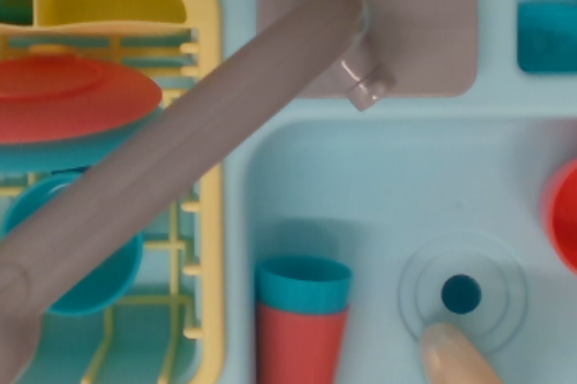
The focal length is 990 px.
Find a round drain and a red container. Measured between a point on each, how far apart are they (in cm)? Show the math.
Round drain: at (462, 281), depth ≈ 45.6 cm
Red container: at (297, 345), depth ≈ 41.8 cm
Difference in the image plane ≈ 8.0 cm
Depth difference = 45.6 - 41.8 = 3.8 cm
Straight-line distance = √(difference in the image plane² + depth difference²) = √(8.0² + 3.8²) = 8.9 cm
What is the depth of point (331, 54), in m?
0.25
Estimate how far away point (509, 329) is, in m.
0.46
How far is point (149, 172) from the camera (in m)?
0.21
